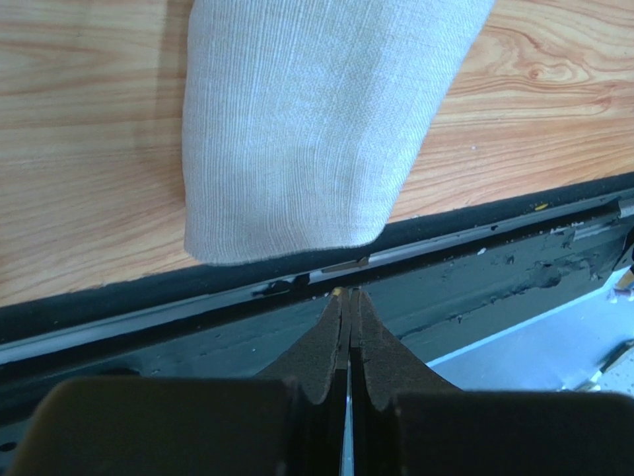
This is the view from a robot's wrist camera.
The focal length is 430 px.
Q1. State how much farther from the camera pixel (488, 250) is than pixel (202, 219). Report lengths in cm. Number only.
A1. 12.6

Q2. depth of pixel (533, 279)
Report lengths in cm. Number only.
A2. 33.1

Q3. How far off is the black rail near (520, 268) from whoever took this picture in cm? Number only.
A3. 31.1

Q4. Which of these two is further from the camera: pixel (104, 327), pixel (290, 64)?
A4. pixel (104, 327)

